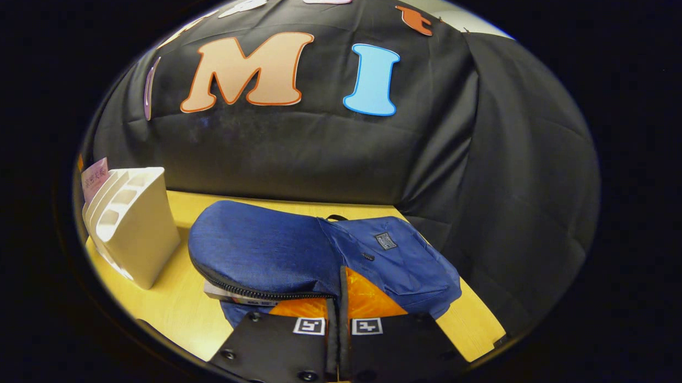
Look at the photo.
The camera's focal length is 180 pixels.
From the camera, how far is the surface at (406, 260)? [cm] About 23 cm from the camera.
From the camera, how far is the surface at (315, 165)? [cm] The depth is 55 cm.
Please report the distance between the lens and the surface at (412, 149). [cm] 60 cm.
Where along the depth axis is the surface at (330, 137), counting from the camera? [cm] Roughly 53 cm.
how far away is the surface at (333, 72) from the camera in this shot
[cm] 43 cm.
Tell me the distance between the surface at (358, 197) and the surface at (333, 72). [cm] Just about 51 cm.
